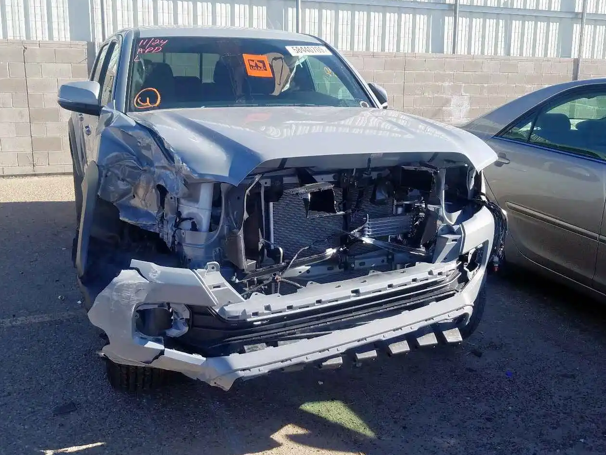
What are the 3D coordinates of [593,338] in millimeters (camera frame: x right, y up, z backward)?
(1943, -743, -4273)

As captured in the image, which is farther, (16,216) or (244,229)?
(16,216)

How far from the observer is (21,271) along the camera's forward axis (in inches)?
207

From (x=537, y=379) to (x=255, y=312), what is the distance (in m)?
1.97

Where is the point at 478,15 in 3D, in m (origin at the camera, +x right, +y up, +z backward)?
(3.64, 4.40, -13.07)

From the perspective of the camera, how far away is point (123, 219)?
316cm

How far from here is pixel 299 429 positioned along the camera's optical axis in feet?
10.4

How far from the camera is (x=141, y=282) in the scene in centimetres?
247

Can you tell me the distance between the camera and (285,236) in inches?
122

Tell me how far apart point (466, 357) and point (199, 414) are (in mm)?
1738

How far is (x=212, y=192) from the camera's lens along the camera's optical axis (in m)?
2.80

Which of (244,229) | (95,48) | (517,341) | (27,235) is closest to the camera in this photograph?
(244,229)

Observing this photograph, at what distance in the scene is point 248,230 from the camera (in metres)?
2.96

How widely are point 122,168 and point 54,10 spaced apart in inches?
332

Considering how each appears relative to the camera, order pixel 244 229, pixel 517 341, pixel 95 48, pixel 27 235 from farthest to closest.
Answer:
1. pixel 95 48
2. pixel 27 235
3. pixel 517 341
4. pixel 244 229

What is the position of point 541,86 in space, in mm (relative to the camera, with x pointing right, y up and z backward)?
(4626, 2739, -12321)

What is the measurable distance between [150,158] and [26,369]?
1.58m

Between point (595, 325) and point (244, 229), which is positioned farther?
point (595, 325)

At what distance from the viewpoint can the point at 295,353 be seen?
105 inches

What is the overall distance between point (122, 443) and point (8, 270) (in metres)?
2.92

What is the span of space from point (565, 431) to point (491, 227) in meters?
1.10

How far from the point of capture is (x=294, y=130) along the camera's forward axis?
3.11 metres

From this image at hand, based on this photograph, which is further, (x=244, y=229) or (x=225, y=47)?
(x=225, y=47)
